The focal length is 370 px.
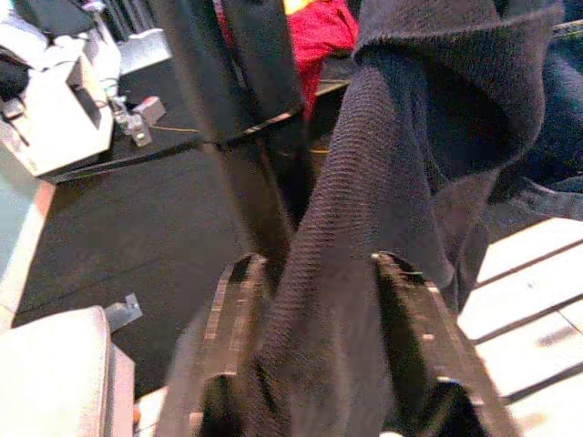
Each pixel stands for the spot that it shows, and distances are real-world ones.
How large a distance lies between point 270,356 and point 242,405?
0.044ft

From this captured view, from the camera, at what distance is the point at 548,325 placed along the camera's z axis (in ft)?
2.729

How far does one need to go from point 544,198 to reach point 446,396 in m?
0.358

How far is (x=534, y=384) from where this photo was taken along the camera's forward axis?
28.91 inches

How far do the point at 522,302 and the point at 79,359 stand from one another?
95.7cm

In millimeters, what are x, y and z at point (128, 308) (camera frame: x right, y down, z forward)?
(-508, 282, 1126)

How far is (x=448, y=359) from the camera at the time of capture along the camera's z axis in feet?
0.217

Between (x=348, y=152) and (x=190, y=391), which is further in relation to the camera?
(x=348, y=152)

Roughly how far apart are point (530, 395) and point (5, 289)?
151.6 cm

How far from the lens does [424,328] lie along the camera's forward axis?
73mm

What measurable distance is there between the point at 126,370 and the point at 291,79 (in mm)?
871

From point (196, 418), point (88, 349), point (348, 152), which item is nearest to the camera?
point (196, 418)

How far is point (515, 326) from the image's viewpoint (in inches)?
32.33

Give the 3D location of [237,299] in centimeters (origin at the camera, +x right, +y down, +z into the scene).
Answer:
(-1.2, 1.7, 7.8)

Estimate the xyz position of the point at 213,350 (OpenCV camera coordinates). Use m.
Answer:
(-0.015, 0.024, 0.067)

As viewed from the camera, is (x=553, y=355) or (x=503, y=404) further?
(x=553, y=355)

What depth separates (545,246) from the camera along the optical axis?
96.6 centimetres

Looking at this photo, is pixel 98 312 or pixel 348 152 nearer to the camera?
pixel 348 152

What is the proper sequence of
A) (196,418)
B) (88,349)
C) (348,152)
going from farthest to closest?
(88,349) > (348,152) > (196,418)

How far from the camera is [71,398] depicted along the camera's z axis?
61.1cm

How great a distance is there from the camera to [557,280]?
89.7 centimetres

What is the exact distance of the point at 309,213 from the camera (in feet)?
0.286

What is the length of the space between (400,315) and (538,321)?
3.127ft
